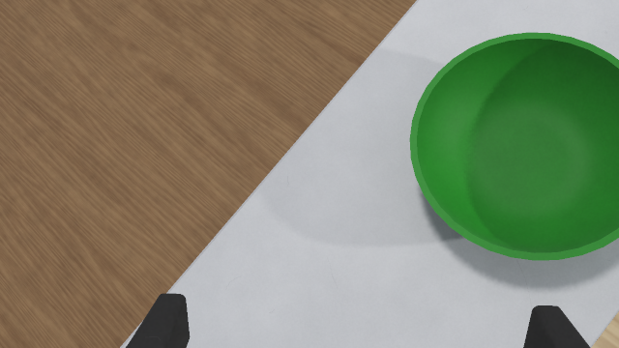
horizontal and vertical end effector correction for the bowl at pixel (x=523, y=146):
right: 3.3 inches and up: 0.3 inches
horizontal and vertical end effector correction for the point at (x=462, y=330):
right: 2.1 inches and down: 2.5 inches
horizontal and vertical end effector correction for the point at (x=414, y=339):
right: 1.3 inches and down: 2.8 inches
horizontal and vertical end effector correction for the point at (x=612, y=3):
right: 5.2 inches and up: 2.7 inches
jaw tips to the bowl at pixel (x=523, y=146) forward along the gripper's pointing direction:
4.7 inches
